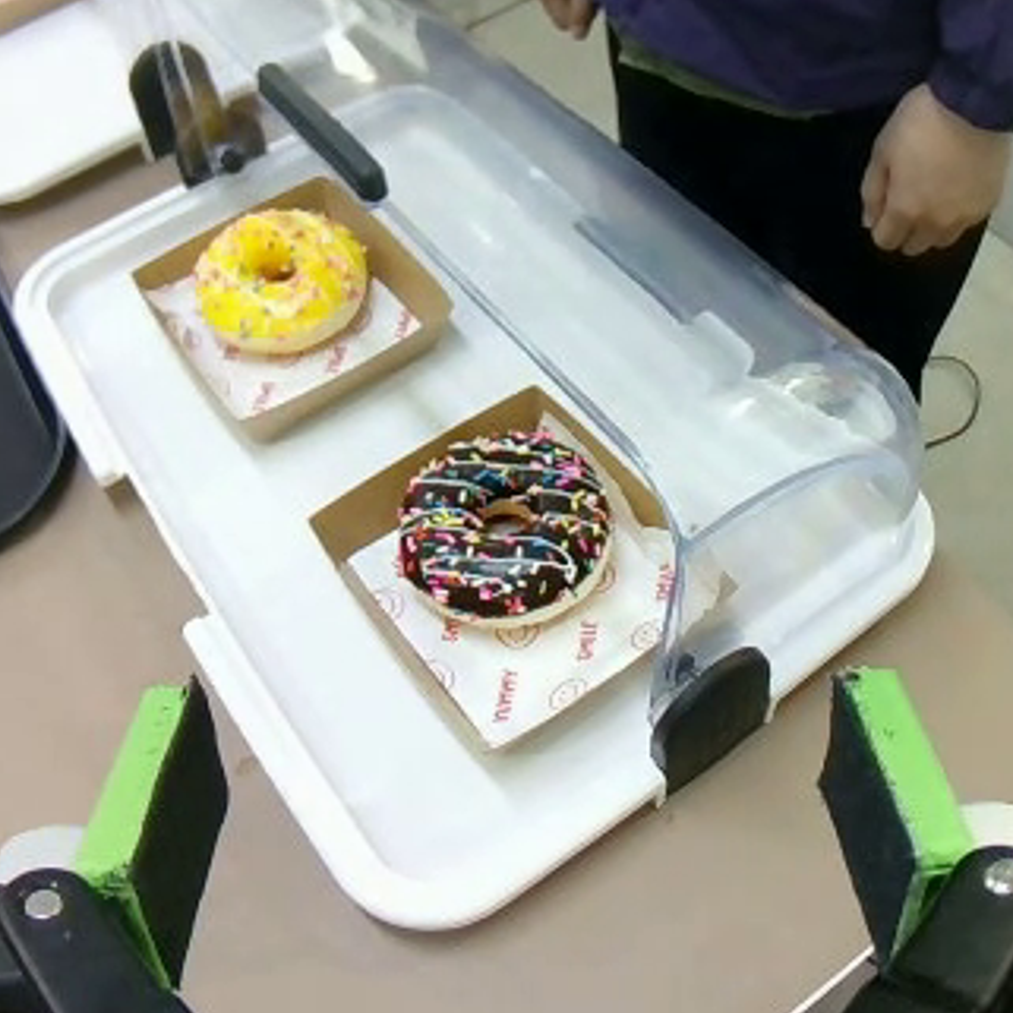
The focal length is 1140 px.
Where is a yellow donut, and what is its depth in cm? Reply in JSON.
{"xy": [282, 279], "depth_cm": 61.2}
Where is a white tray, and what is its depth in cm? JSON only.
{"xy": [427, 825], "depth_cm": 42.9}
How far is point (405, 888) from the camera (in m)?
0.40
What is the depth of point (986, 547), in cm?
154.4
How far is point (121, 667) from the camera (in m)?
0.48
